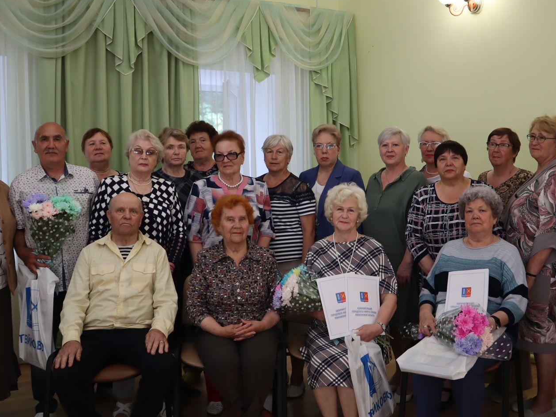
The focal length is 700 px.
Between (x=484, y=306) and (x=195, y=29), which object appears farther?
(x=195, y=29)

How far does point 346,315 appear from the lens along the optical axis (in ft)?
11.4

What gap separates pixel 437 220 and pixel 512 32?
208 cm

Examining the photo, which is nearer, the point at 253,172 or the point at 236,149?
the point at 236,149

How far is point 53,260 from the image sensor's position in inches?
151

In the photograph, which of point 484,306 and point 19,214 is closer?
point 484,306

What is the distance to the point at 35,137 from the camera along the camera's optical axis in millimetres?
4435

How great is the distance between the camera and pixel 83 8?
214 inches

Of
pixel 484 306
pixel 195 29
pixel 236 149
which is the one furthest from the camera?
pixel 195 29

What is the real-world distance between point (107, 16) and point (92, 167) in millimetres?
1714

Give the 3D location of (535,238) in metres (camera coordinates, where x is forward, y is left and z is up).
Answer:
(3.71, -1.38, -0.16)

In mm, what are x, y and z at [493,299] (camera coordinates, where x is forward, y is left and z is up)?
(3373, -1045, -441)

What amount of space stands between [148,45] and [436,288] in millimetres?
3375

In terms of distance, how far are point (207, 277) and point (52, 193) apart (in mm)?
1035

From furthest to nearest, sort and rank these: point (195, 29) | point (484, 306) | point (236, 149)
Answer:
point (195, 29) > point (236, 149) > point (484, 306)

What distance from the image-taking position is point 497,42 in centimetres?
524

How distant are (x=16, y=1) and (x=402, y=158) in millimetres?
3077

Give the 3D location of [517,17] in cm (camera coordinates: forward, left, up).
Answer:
(507, -177, 141)

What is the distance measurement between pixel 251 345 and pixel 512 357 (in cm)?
135

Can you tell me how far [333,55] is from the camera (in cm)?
652

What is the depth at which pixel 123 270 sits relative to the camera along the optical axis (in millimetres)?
3519

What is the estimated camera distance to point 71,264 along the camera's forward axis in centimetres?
388

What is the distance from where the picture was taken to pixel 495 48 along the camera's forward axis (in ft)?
17.2
